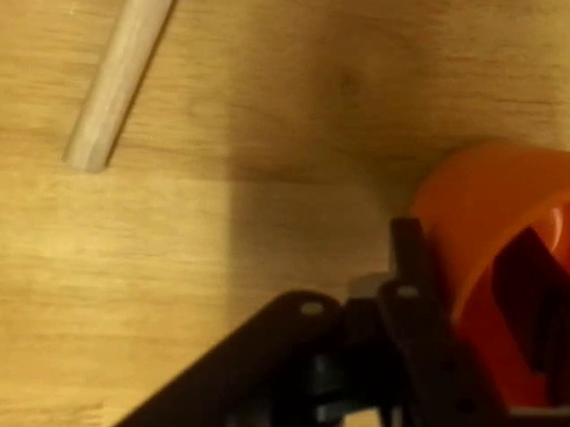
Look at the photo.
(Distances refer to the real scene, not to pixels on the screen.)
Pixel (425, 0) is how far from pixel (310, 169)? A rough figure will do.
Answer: approximately 62mm
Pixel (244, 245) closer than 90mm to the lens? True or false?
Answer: false
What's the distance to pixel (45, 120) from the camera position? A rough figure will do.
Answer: approximately 201mm
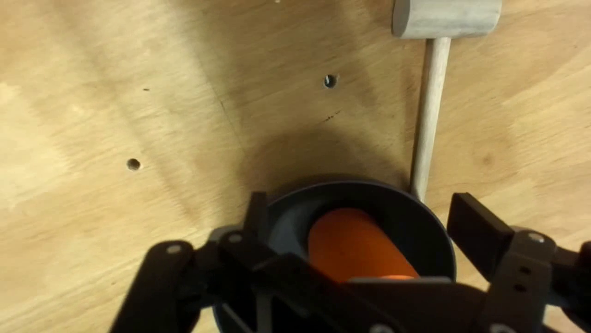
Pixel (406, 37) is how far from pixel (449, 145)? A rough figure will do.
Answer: approximately 101mm
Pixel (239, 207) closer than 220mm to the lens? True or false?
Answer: false
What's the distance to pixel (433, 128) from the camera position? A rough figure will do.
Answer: approximately 259mm
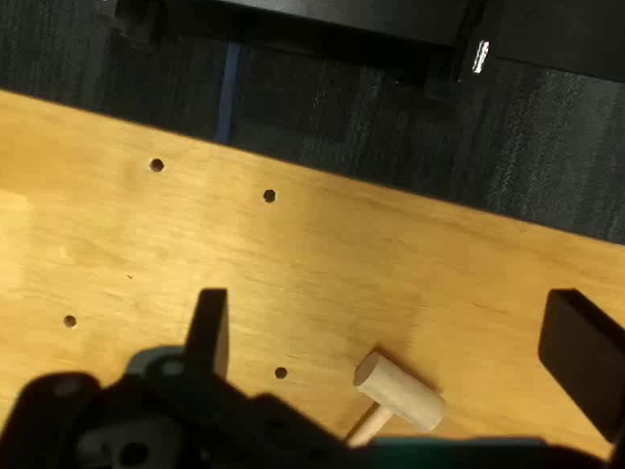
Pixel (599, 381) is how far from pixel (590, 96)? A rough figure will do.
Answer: approximately 1187mm
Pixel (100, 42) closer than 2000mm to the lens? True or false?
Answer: true
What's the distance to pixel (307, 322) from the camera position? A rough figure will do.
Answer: approximately 426mm
